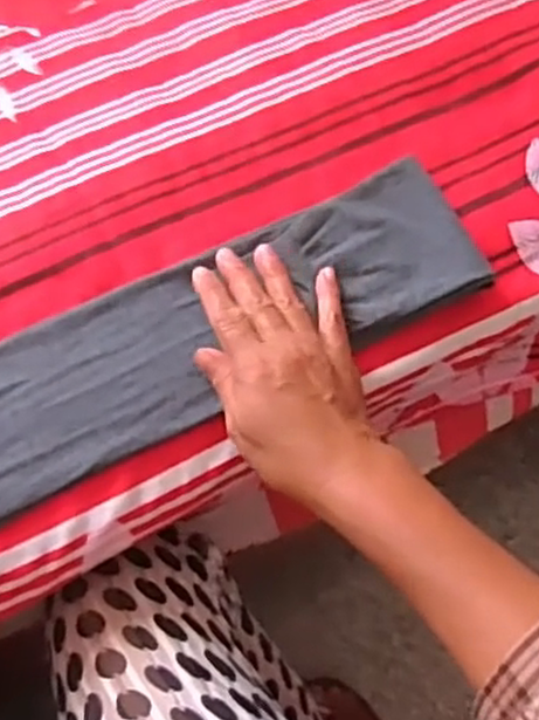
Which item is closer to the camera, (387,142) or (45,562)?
(45,562)

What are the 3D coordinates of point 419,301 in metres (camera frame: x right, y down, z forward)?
(0.095, -0.038, 0.550)

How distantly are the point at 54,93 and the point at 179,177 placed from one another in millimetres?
125

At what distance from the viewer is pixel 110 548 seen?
0.501 metres

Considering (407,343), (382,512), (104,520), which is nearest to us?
(382,512)

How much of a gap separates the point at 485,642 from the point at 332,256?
0.260 metres

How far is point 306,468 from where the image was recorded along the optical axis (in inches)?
17.98

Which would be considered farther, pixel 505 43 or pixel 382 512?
pixel 505 43

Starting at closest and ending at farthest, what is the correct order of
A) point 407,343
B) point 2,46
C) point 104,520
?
point 104,520 < point 407,343 < point 2,46

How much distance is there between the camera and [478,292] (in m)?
0.557

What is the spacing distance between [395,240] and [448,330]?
69 mm

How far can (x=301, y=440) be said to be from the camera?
1.517 feet

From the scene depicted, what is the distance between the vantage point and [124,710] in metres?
0.480

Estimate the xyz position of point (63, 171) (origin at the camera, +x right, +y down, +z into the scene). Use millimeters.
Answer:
(-145, -133, 568)

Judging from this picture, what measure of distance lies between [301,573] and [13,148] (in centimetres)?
55.4

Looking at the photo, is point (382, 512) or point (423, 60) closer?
point (382, 512)

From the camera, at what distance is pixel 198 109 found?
0.611m

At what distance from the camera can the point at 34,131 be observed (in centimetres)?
58.9

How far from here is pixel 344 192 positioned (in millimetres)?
574

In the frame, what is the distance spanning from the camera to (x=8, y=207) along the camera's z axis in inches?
21.59

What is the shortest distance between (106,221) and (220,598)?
0.271 meters

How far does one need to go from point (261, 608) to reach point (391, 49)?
578 millimetres

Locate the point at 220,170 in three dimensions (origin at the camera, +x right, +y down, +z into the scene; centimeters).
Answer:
(-3.6, -13.5, 58.7)
